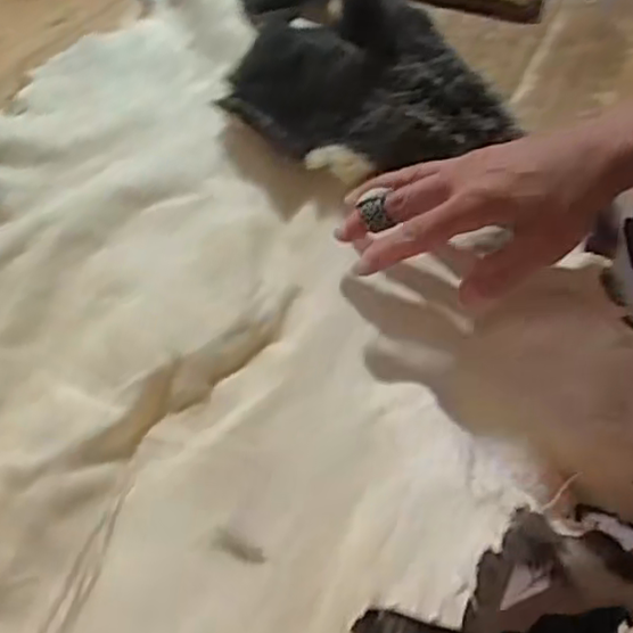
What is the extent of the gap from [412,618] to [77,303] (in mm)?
258

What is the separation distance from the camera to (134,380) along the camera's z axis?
0.398 m

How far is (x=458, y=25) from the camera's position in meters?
0.591

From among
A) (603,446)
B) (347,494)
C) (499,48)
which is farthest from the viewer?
(499,48)

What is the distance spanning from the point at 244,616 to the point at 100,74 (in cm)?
39.6

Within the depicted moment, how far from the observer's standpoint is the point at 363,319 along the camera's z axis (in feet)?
1.413

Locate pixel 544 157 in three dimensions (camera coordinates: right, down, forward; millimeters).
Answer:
(116, -81, 379)

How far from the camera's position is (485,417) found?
1.313 ft

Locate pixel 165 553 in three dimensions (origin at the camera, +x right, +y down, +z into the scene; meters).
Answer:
(-0.075, 0.117, 0.363)

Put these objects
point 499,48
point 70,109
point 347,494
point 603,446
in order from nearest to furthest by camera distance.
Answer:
point 347,494, point 603,446, point 70,109, point 499,48

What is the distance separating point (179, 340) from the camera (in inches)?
16.18

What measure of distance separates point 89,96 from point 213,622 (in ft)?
1.221

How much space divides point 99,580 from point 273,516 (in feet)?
0.293

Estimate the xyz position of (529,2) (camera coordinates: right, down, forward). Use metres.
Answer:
(0.174, -0.257, 0.600)

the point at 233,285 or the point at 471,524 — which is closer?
the point at 471,524

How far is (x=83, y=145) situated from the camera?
1.636 feet

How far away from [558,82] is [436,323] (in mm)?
244

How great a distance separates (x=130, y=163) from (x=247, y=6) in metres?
0.137

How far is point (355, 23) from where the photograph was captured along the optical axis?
0.515m

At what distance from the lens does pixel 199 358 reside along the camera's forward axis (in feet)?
1.346

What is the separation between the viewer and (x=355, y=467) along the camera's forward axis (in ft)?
1.228

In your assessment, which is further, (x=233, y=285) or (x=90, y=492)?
(x=233, y=285)
